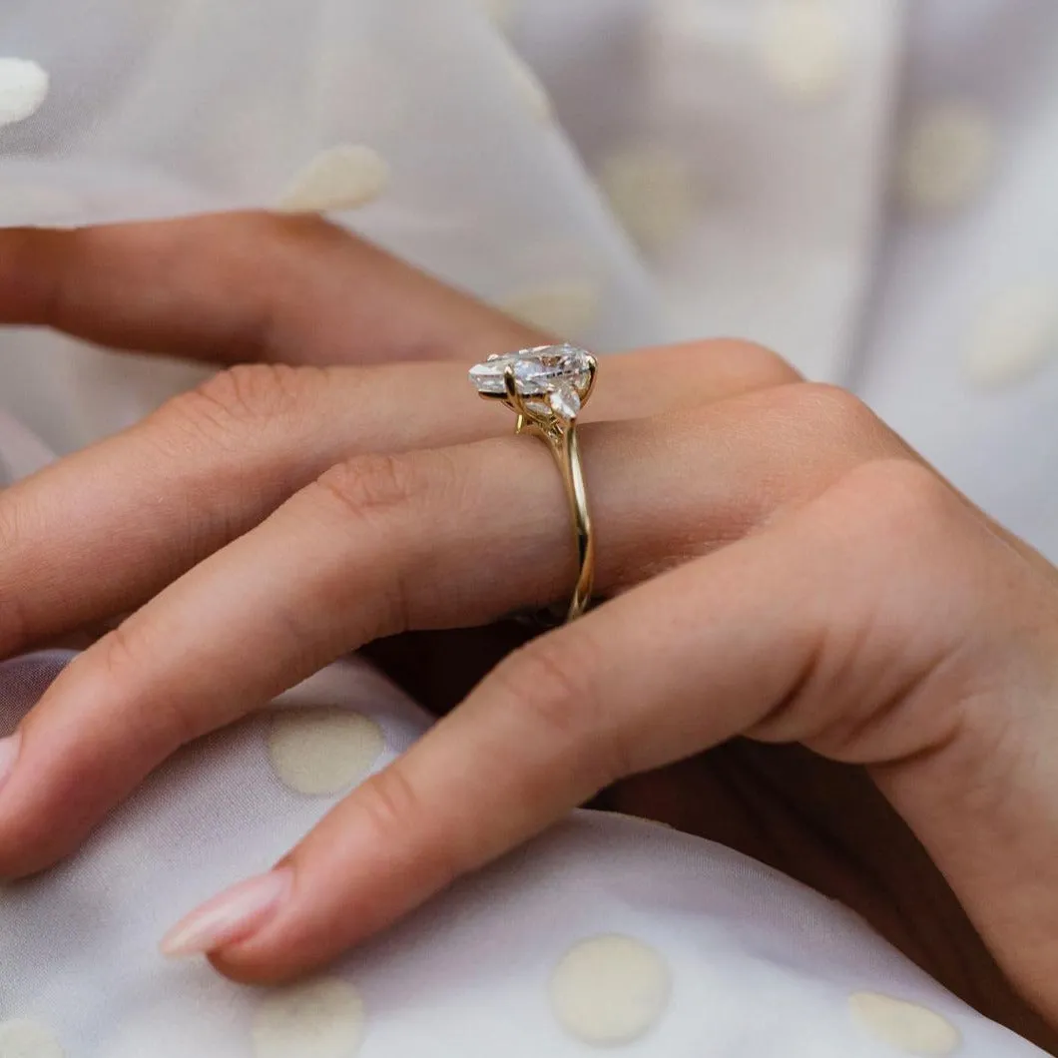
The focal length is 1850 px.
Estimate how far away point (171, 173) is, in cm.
18.3
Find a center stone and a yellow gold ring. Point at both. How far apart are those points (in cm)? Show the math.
Center stone: pixel (536, 371), depth ≈ 15.9 cm
Yellow gold ring: pixel (554, 423), depth ≈ 16.2 cm
Gap across the image ≈ 0.5 cm
Depth gap = 16.2 − 15.9 = 0.3 cm
Total distance = √(gap across the image² + depth gap²) = √(0.5² + 0.3²) = 0.6 cm
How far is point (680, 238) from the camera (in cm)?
22.2
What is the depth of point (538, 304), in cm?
21.4
